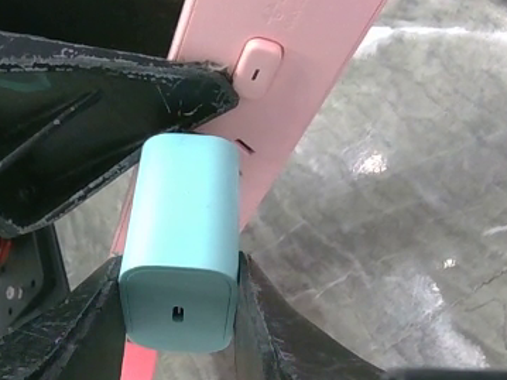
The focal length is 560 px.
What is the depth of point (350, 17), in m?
0.132
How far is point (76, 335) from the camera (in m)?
0.091
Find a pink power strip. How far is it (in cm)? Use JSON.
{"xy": [291, 13], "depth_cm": 13.3}
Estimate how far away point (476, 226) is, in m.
0.200
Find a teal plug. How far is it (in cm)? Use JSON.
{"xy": [185, 235], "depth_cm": 12.5}
